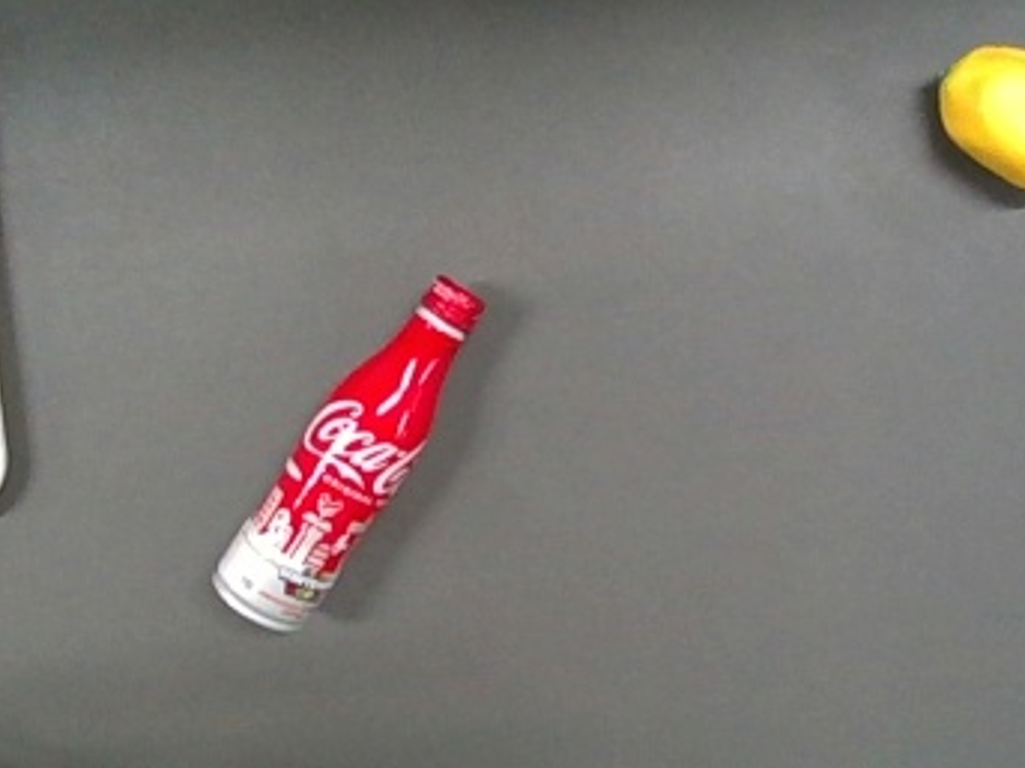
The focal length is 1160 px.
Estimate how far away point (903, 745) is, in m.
0.599
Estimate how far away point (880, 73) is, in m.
0.568
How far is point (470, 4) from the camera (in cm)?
56.9
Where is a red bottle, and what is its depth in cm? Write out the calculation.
Location: (354, 458)
Opposite edges: (245, 619), (465, 288)
Apparent size = sqrt((465 - 245)^2 + (619 - 288)^2) = 397 px
Physical size: about 19.1 cm
Depth = focal length * physical size / apparent size = 1160 * 19.1 / 397 = 55.8 cm
